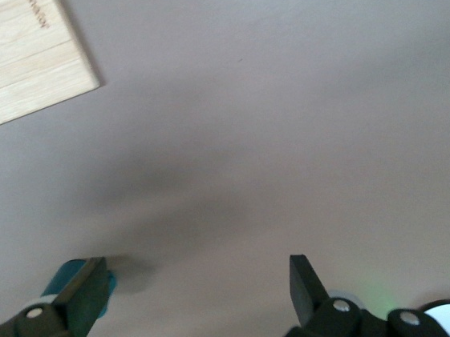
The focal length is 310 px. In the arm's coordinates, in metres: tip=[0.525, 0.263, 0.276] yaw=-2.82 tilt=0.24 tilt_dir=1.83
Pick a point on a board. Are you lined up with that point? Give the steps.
Board: at (24, 61)
Spot straight below the gripper: (212, 118)
Gap right in the image ≈ -0.230 m
Gap up in the image ≈ 0.083 m
Image right, in the arm's axes = (cos(yaw), sin(yaw)) = (cos(-2.82), sin(-2.82)) = (-0.949, -0.316)
Image up, in the arm's axes = (-sin(yaw), cos(yaw)) = (0.316, -0.949)
Move = gap right * image right + gap up * image up = -0.230 * (-0.949, -0.316) + 0.083 * (0.316, -0.949) = (0.244, -0.006) m
Goal = tip + move = (0.525, 0.263) + (0.244, -0.006) = (0.769, 0.257) m
Length of the move = sqrt(0.244^2 + (-0.006)^2) = 0.244 m
Lined up (within 0.02 m)? 0.244 >= 0.02, so no
